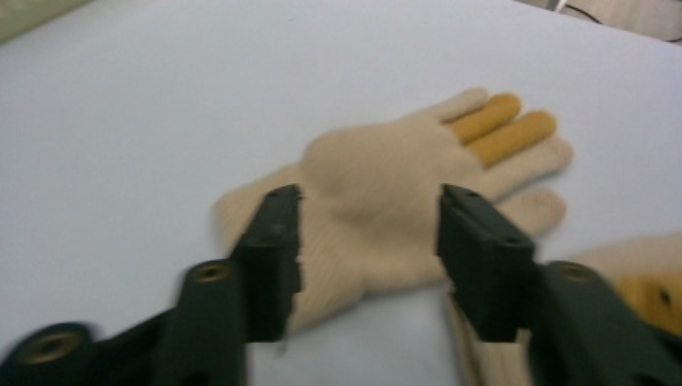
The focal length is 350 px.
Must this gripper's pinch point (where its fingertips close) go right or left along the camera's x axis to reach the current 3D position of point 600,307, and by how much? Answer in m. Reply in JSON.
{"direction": "right", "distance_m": 0.035}

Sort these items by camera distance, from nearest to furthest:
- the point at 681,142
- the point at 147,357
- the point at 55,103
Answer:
the point at 147,357 → the point at 681,142 → the point at 55,103

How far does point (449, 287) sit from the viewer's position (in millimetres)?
162

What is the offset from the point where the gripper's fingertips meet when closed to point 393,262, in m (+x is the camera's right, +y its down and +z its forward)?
(0.015, 0.025, 0.044)

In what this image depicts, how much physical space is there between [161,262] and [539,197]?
19.8cm

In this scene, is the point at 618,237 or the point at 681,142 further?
the point at 681,142

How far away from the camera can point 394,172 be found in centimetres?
17.2

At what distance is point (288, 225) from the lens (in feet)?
0.266

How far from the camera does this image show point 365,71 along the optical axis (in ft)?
0.841

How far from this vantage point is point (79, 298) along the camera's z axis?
16.7 cm

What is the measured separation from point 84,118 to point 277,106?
0.132m

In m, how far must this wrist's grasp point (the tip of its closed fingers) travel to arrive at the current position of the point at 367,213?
0.053

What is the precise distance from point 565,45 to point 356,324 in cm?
26.4

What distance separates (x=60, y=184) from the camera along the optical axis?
8.11 inches

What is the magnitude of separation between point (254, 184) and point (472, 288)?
13.3cm

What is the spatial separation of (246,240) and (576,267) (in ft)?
0.222

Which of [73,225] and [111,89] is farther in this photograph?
[111,89]

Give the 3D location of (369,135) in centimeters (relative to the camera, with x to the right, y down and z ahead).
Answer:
(1.5, -3.0, 18.4)

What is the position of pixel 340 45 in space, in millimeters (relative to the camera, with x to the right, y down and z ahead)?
(0, -116, 275)

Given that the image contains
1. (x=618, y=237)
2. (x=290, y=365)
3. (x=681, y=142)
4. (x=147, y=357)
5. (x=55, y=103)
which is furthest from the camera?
(x=55, y=103)

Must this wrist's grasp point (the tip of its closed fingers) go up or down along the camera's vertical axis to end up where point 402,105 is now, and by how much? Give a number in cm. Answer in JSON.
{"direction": "up", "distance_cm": 6.5}

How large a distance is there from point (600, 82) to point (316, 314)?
247mm

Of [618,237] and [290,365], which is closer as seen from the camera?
[290,365]

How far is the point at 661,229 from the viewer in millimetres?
176

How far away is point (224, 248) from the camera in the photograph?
178mm

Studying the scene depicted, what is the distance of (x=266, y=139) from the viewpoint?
0.221m

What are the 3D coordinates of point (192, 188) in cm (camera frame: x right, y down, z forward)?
(-8.5, -0.2, 20.1)
